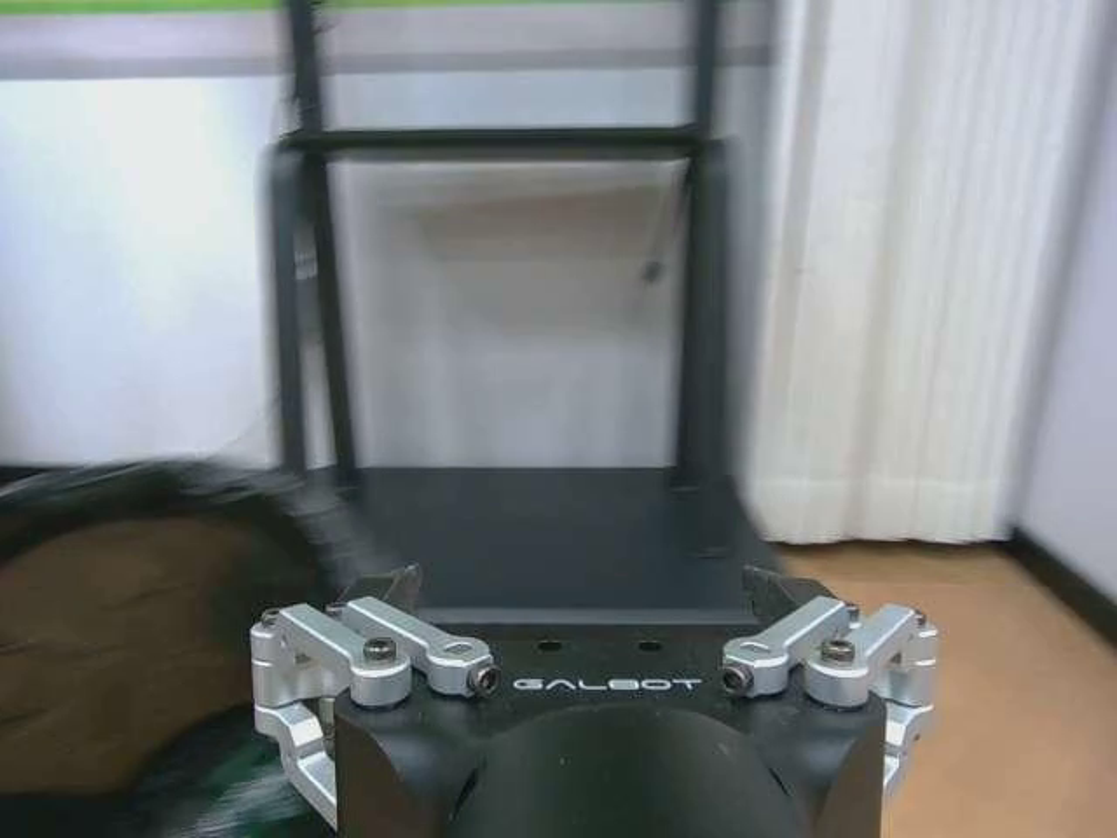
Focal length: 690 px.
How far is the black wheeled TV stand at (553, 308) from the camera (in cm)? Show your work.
True size ≈ 54.4 cm
Opposite edges: (276, 320), (726, 301)
Apparent size = √((726 − 276)² + (320 − 301)²) = 450 px
Distance from the camera = focal length × true size ÷ apparent size = 690 × 54.4 ÷ 450 = 83.4 cm
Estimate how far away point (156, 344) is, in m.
1.151
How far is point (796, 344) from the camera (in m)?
0.945
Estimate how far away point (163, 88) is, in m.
1.021
